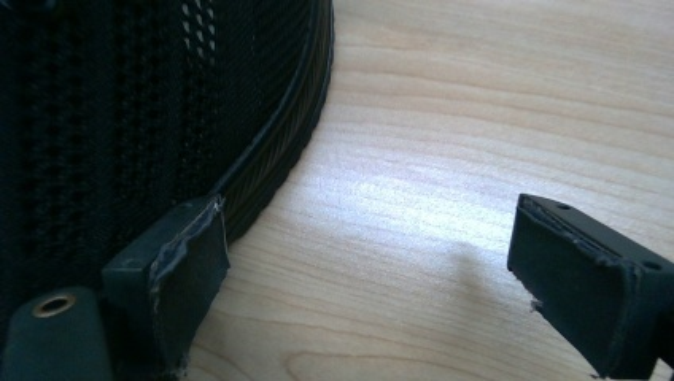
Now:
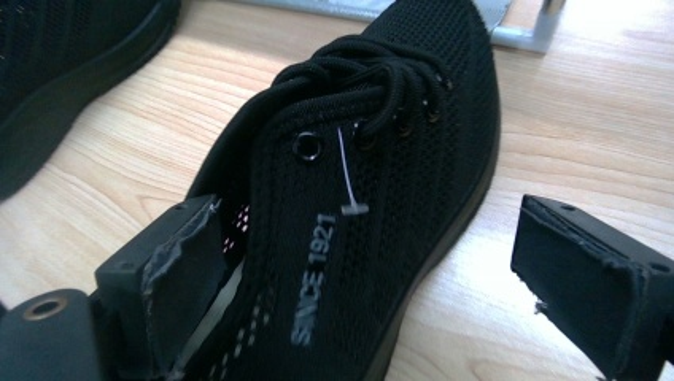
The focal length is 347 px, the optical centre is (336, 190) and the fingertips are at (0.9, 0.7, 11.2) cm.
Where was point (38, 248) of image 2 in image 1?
out of view
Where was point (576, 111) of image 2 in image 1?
[428, 14]
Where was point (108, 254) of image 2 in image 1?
out of view
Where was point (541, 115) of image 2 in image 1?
[388, 20]
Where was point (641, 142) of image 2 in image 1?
[497, 48]
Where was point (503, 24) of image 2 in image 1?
out of view
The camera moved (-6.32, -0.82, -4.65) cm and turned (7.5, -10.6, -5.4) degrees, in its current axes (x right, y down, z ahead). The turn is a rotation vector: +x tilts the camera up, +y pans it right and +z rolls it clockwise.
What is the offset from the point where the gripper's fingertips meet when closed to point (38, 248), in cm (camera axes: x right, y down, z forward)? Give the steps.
Match in image 1: out of view, so can't triangulate
Depth by eye ~ 24.2 cm
Right of the camera ~ -21.0 cm
Down from the camera ~ 4.1 cm
Offset = (right, down, depth) - fingertips = (-21.0, 4.1, 24.2) - (0.9, 0.7, 11.2) = (-21.9, 3.4, 13.0) cm
Is that point where the fingertips would close? no
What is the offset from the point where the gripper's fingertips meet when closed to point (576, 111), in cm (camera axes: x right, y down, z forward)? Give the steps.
Match in image 1: (428, 14)
Lens distortion: small
With the camera's turn undone = (428, 14) rotated by (-7.5, 10.6, 5.4) degrees = (508, 70)
Disparity in x = 508 - 576 = -68 px
Pixels from centre = 508 - 336 = 172 px
Depth = (focal length * move right - pixels from centre * move ahead) / disparity = (347 * (-6.32) - 172 * (-4.65)) / (-68) = (-2193.04 - (-799.8)) / (-68) = -1393.24 / (-68) = 20.5 cm
Right of the camera ~ 14.4 cm
Down from the camera ~ -4.7 cm
Offset = (right, down, depth) - fingertips = (14.4, -4.7, 20.5) - (0.9, 0.7, 11.2) = (13.5, -5.4, 9.3) cm
Is that point where the fingertips would close? no
